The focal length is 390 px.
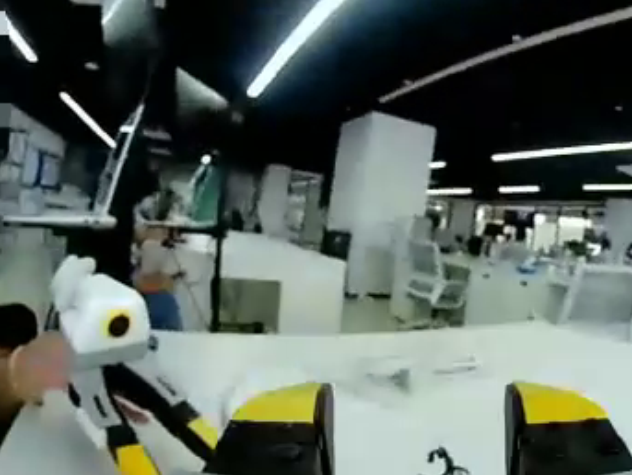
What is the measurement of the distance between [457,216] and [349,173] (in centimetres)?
157.8

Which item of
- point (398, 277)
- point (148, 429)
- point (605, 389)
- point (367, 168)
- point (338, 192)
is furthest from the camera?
point (338, 192)

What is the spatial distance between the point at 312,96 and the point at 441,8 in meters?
2.741

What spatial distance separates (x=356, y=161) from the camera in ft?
16.663

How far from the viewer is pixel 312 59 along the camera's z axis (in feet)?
13.216

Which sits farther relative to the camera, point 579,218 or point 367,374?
point 579,218

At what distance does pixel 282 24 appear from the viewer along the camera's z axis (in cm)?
326.3

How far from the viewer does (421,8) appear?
8.701 feet

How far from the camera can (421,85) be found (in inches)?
154.16

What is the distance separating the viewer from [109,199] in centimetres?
76.7

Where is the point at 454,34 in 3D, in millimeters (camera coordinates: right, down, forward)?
(1105, -1772, 2883)

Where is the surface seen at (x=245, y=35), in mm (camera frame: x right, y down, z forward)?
(-824, -2009, 3589)

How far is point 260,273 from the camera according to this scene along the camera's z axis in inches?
86.78

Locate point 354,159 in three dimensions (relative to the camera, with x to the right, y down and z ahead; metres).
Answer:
(0.499, -1.042, 5.126)

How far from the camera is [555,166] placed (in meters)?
4.262

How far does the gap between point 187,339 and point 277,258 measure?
1564 mm

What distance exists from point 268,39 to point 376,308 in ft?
10.086

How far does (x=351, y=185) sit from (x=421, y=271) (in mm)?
1974

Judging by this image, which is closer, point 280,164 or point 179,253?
point 179,253

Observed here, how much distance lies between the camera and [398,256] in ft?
13.323

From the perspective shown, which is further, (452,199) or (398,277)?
(452,199)

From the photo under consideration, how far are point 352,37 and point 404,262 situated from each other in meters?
2.280

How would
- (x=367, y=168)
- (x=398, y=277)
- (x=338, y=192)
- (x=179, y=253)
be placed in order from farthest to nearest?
(x=338, y=192)
(x=367, y=168)
(x=398, y=277)
(x=179, y=253)
